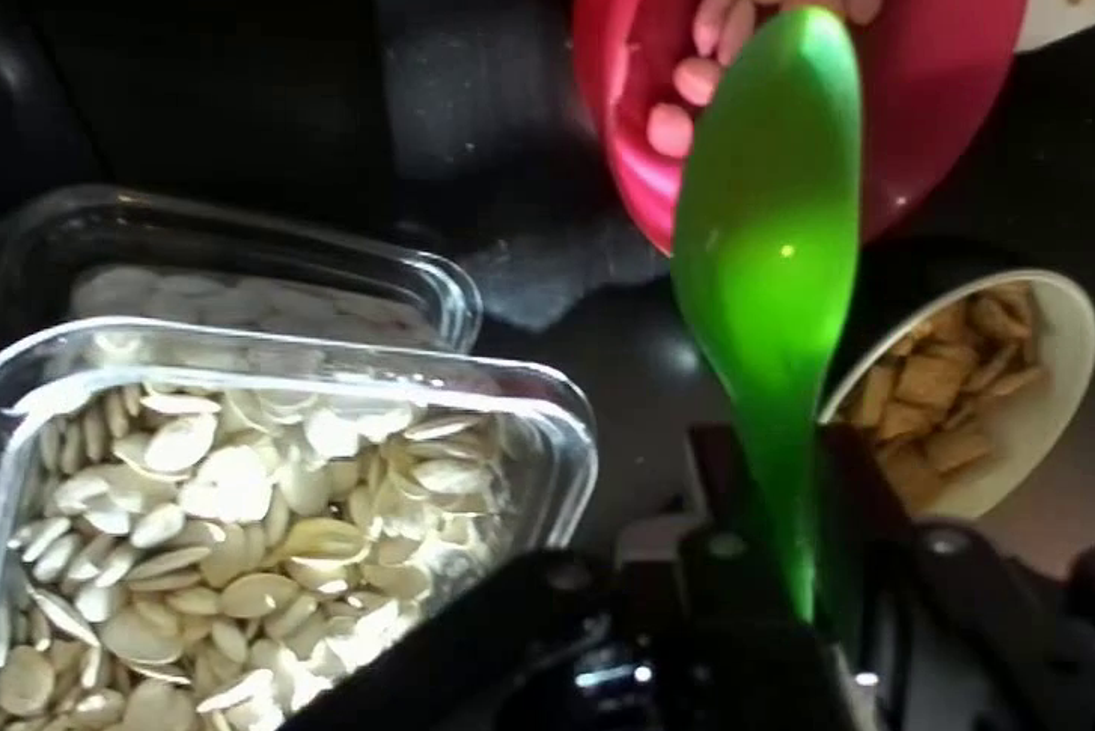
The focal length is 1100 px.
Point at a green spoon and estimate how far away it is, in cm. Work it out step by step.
Pixel: (776, 225)
Edges: (683, 321), (845, 323)
Apparent span = √((845 - 683)² + (323 - 321)²) = 162 px
Physical span ≈ 2.3 cm
Depth = focal length · physical span / apparent span = 1100 · 2.3 / 162 = 15.6 cm
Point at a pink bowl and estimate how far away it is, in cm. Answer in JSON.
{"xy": [957, 74], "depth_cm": 30.2}
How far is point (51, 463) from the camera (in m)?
0.251
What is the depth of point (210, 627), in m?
0.292
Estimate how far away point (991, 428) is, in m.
0.379
